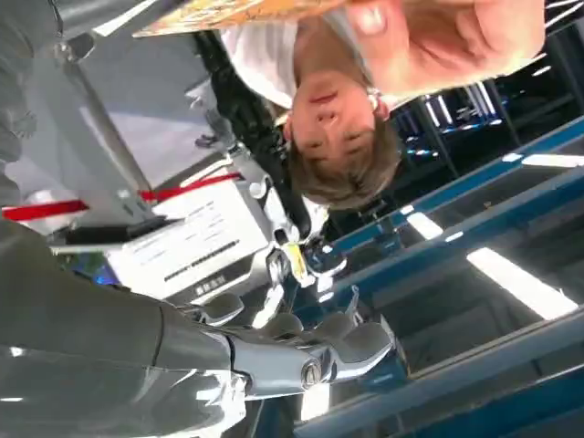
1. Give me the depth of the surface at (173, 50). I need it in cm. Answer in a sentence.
The range from the camera to the surface at (173, 50) is 252.5 cm.
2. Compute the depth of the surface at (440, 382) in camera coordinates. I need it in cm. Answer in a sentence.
Measured from the camera, the surface at (440, 382) is 213.4 cm away.
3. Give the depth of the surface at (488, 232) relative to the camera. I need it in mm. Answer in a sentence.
Seen from the camera, the surface at (488, 232) lies at a depth of 3950 mm.
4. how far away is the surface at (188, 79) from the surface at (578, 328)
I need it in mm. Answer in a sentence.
The distance separating the surface at (578, 328) and the surface at (188, 79) is roughly 3014 mm.
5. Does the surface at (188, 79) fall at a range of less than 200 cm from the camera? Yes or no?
no
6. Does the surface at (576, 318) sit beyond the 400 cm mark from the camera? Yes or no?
no
